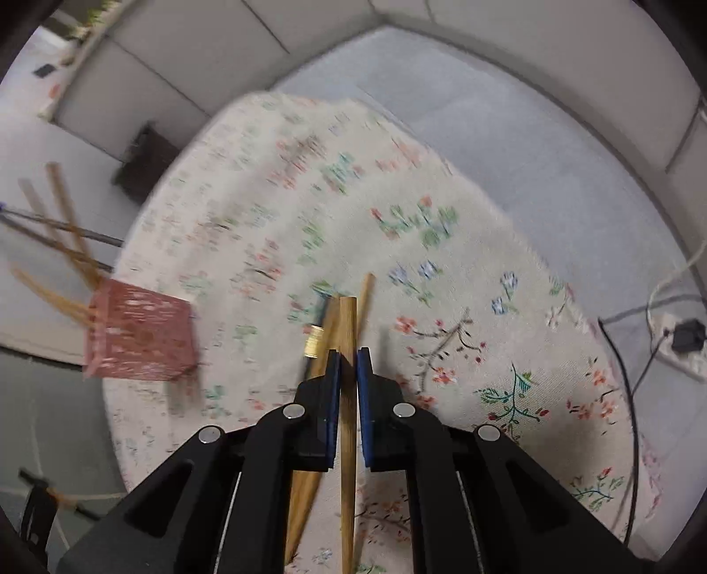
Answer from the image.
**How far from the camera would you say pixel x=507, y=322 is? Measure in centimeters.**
Roughly 12.5 cm from the viewpoint.

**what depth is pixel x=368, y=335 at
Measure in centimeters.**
Its depth is about 15.8 cm.

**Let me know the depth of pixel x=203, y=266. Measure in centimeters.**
Pixel x=203, y=266 sits about 24.8 cm away.

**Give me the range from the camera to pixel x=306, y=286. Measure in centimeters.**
Close to 18.6 cm.

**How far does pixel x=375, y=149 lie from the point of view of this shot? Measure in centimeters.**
Its depth is about 19.3 cm.

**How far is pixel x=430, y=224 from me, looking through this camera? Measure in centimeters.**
The camera is 15.4 cm from pixel x=430, y=224.

